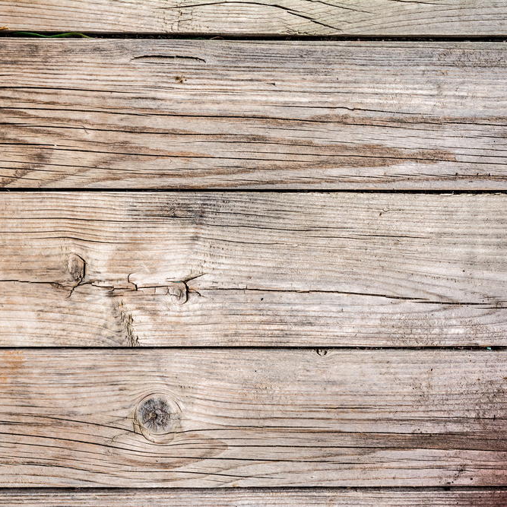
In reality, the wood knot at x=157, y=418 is 1.5 inches wide.
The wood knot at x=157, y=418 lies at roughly 16.5 inches from the camera.
